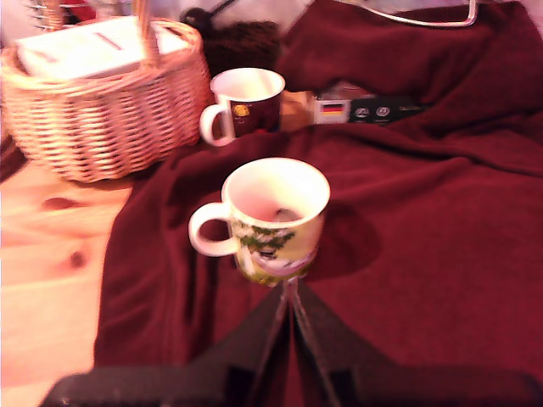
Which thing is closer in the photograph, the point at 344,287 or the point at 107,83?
the point at 344,287

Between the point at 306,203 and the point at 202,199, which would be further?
the point at 202,199

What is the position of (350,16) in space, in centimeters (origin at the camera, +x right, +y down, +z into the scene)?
(9.0, -22.4, 45.3)

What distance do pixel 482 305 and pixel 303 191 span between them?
172 mm

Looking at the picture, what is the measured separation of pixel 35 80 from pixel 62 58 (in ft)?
0.307

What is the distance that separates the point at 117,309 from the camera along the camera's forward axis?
0.311 metres

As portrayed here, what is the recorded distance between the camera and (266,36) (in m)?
0.710

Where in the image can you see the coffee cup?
(276,216)

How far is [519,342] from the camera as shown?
28.7 centimetres

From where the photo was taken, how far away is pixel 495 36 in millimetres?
431

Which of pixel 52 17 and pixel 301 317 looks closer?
pixel 301 317

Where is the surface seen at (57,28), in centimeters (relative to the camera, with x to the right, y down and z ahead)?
(-29.6, -24.5, 52.5)

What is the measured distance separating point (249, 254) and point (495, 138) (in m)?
0.353

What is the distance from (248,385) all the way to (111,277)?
30.4 cm

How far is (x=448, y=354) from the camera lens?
0.281 m

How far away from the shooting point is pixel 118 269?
0.337 m

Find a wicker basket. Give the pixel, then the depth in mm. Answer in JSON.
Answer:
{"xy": [106, 105], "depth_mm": 365}

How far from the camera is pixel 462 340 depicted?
0.289m

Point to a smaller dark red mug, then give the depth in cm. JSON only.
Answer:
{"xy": [247, 103], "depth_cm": 41.7}

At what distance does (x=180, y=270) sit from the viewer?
323 mm
